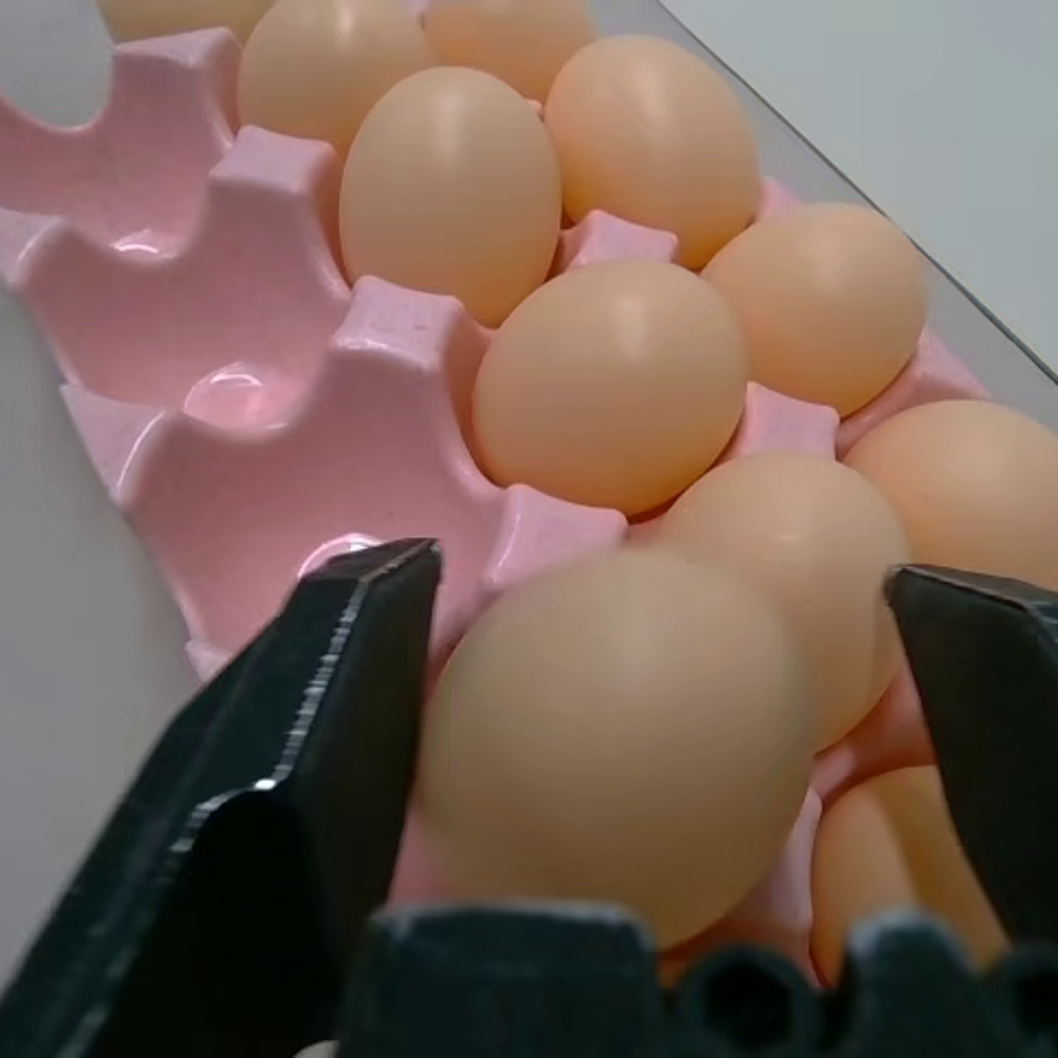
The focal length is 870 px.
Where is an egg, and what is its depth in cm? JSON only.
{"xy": [651, 133], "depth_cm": 16.4}
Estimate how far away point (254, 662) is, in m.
0.067
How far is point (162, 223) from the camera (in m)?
0.168
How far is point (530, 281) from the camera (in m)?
0.153
